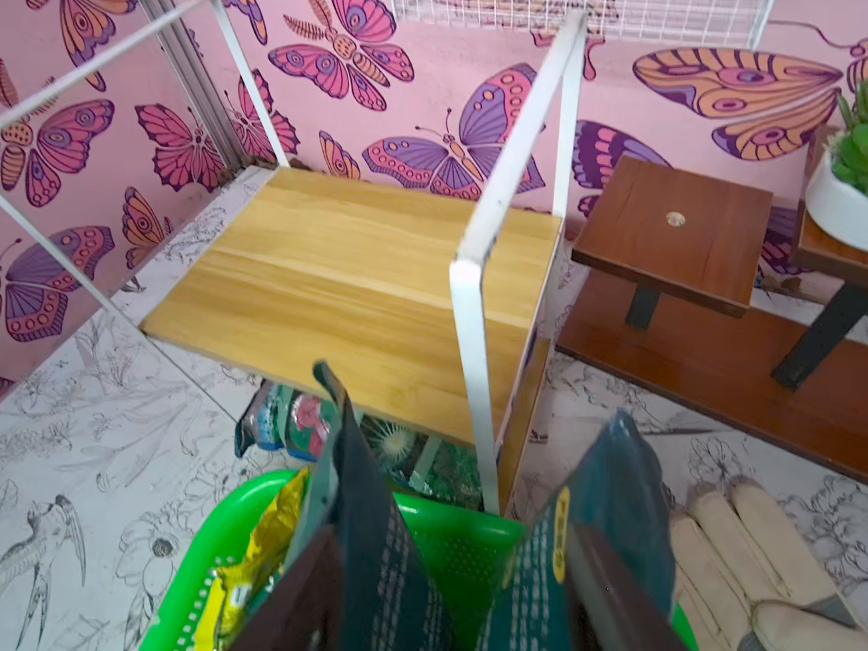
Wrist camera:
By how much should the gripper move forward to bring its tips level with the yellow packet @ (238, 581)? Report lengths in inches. 4.8in.
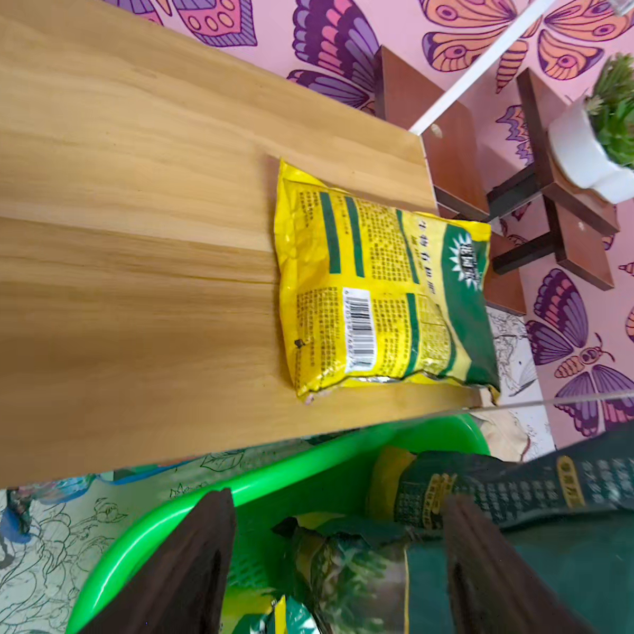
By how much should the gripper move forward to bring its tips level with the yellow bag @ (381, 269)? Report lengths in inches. 4.3in.
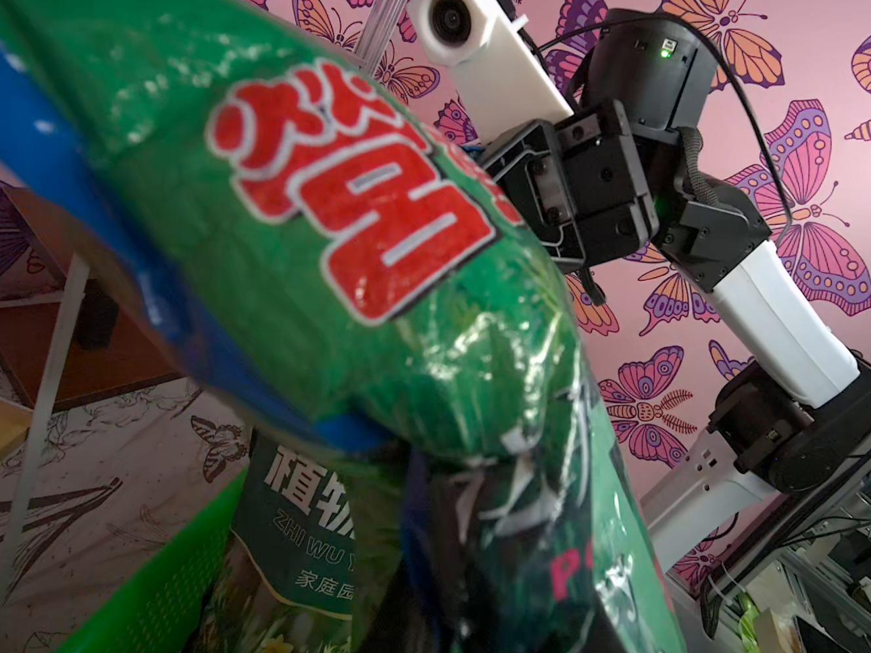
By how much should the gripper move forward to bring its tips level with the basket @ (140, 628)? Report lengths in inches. 4.5in.
